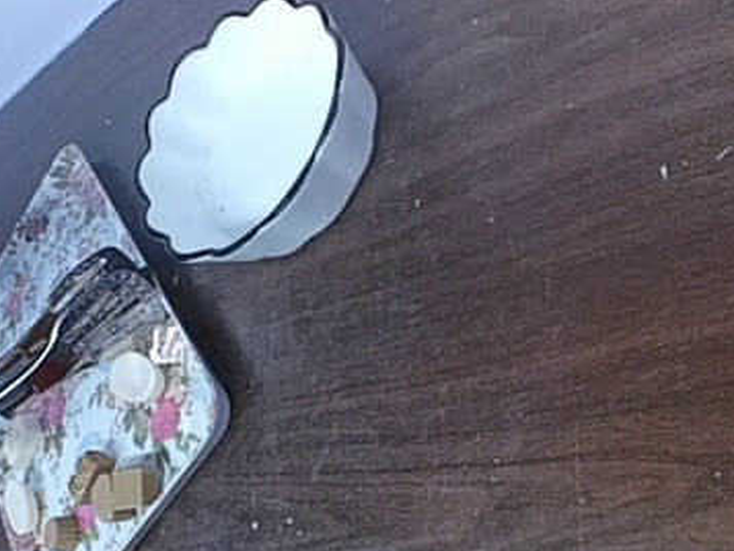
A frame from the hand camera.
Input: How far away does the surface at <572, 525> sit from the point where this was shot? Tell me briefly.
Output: 22.2 cm.
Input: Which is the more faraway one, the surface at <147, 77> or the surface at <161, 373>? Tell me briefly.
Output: The surface at <147, 77>, I'd say.
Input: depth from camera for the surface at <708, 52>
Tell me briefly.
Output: Its depth is about 23.7 cm.
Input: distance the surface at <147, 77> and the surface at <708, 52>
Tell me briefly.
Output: Just about 37.6 cm.
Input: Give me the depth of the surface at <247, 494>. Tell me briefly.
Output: Looks like 31.1 cm.
